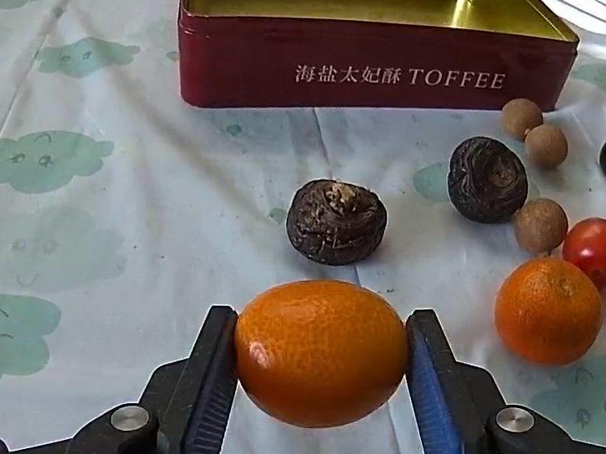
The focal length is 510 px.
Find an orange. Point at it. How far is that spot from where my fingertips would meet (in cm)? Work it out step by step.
Where the fingertips would meet: pixel (320, 322), depth ≈ 13.1 cm
Orange: pixel (319, 351), depth ≈ 10.0 cm
Forward = object depth - fingertip depth = 10.0 - 13.1 = -3.1 cm
Right of the fingertips ≈ 0.0 cm
Down from the fingertips ≈ -0.2 cm
Distance = √(forward² + right² + down²) = √((-3.1)² + 0.0² + (-0.2)²) = 3.1 cm
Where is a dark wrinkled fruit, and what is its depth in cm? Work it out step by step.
Location: (333, 222)
Opposite edges: (290, 208), (381, 238)
Apparent span = √((381 - 290)² + (238 - 208)²) = 96 px
Physical span ≈ 3.6 cm
Distance = focal length · physical span / apparent span = 510 · 3.6 / 96 = 19.1 cm
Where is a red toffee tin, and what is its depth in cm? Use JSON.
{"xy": [384, 27], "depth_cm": 24.5}
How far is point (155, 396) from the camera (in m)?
0.086
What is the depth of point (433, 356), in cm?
9.9
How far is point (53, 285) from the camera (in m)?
0.173
